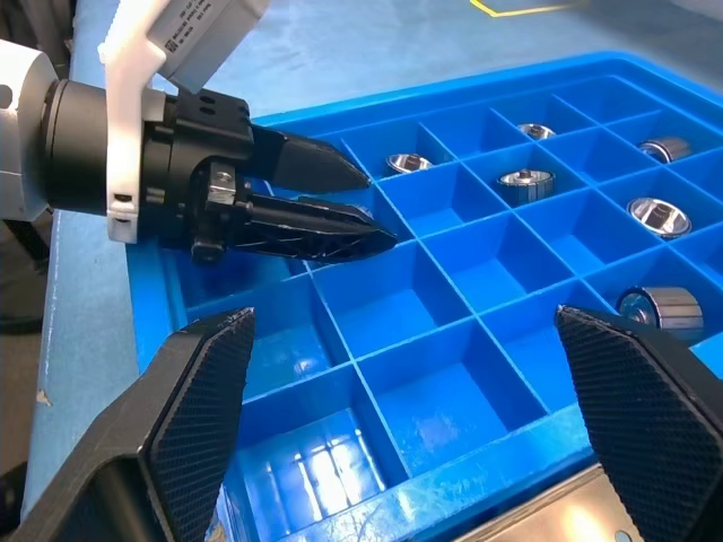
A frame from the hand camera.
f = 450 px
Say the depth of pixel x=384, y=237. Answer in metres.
0.206

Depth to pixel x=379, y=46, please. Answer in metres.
0.513

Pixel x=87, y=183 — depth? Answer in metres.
0.164

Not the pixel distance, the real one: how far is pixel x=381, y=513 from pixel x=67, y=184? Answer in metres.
0.156

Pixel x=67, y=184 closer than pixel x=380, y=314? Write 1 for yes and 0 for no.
1

